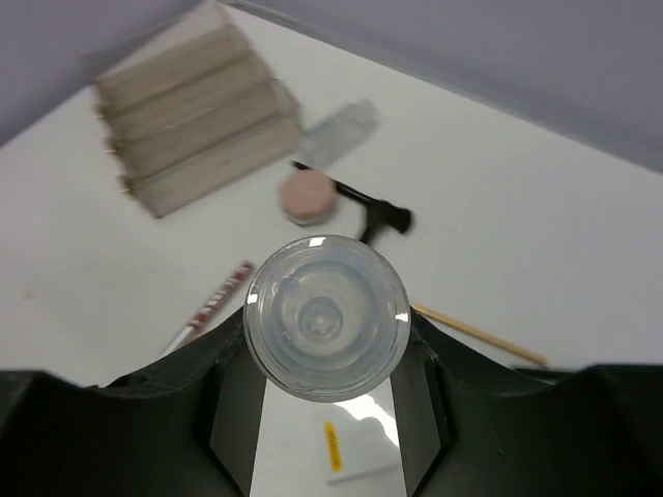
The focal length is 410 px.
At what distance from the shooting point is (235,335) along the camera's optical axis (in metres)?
0.102

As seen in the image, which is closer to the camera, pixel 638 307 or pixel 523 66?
pixel 638 307

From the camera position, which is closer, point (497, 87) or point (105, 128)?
point (497, 87)

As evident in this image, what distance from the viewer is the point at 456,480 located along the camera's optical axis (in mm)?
69

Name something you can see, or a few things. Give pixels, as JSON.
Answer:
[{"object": "clear round bottle", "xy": [327, 316]}]

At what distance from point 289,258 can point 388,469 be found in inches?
12.63

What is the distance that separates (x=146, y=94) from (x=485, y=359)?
0.687 meters

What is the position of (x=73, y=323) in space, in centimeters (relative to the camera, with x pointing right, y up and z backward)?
(-28.7, -8.7, -45.5)

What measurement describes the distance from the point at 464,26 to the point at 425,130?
0.470 ft

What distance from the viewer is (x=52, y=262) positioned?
50.4cm

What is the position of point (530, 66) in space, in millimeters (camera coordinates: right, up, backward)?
(256, 227, -509)

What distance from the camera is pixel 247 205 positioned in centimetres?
51.2

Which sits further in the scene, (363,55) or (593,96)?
(363,55)

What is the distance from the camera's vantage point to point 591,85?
0.476m

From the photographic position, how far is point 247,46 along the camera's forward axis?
0.610m

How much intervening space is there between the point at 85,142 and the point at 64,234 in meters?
0.171

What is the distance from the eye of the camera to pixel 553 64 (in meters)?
0.488

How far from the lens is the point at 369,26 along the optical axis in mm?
636
